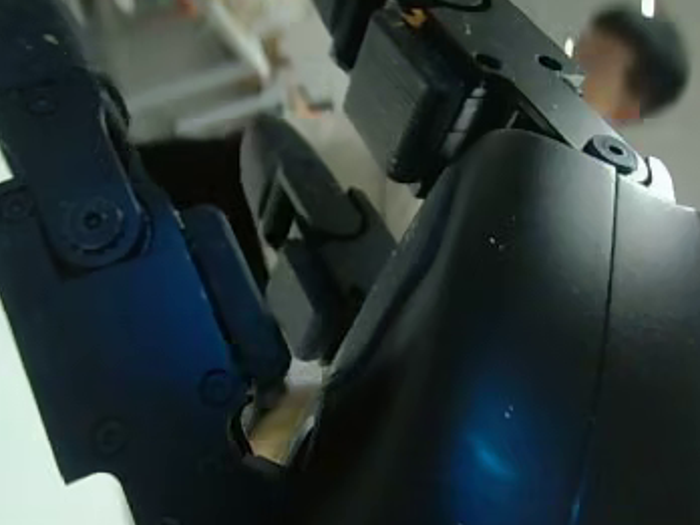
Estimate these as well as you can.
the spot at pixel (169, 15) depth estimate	321.5 cm
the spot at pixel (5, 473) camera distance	44.1 cm
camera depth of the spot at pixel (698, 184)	305.2 cm
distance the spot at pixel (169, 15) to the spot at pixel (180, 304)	354.9 cm
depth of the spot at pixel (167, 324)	7.1 cm
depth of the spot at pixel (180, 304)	7.2 cm
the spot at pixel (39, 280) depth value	6.8 cm
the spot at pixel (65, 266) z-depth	6.9 cm
